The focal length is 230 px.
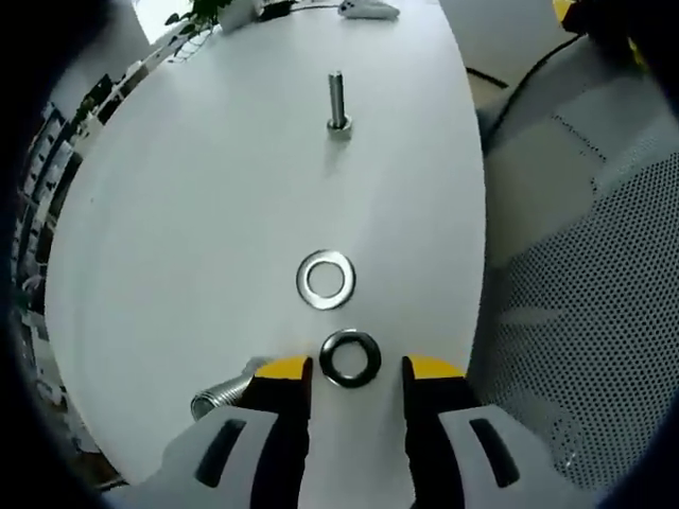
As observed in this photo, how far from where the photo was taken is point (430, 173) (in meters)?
0.162

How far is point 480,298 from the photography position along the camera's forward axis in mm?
137

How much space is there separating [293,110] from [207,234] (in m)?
0.145

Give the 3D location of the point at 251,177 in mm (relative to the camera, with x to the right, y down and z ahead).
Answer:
(-84, -67, 164)

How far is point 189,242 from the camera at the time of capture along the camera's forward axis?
152 millimetres

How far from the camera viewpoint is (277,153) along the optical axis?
17.0 centimetres

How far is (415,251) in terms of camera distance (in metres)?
0.146

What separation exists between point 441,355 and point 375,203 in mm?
114

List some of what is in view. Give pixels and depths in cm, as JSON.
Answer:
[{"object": "upright threaded stud", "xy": [334, 102], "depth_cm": 13.4}, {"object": "silver washer", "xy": [325, 281], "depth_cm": 14.2}, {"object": "metal cylinder", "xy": [216, 395], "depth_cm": 6.3}, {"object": "dark washer", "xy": [350, 356], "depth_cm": 13.0}]

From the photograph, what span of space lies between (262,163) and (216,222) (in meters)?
0.062

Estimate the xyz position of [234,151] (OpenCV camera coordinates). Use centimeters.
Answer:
(-11.2, -10.2, 17.4)

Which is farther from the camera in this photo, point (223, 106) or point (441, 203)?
point (223, 106)

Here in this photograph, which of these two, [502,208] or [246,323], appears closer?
[246,323]

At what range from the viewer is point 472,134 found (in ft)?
0.572

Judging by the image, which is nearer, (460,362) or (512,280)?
(460,362)

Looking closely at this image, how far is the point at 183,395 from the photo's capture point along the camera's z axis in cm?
12.0

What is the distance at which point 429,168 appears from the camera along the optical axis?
0.163 m

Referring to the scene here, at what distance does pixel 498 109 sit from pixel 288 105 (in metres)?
0.221
